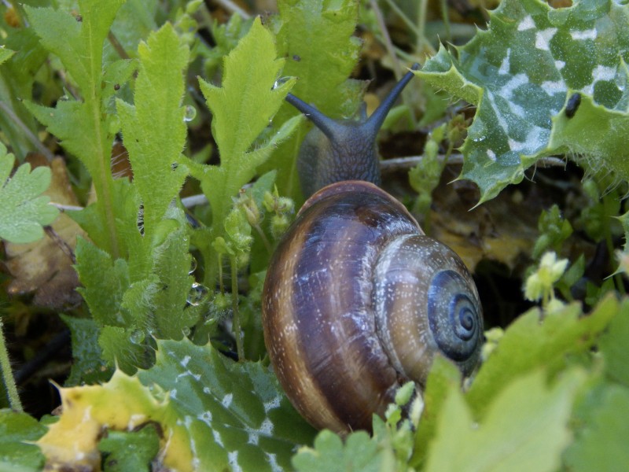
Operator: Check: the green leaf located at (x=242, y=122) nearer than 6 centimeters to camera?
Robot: no
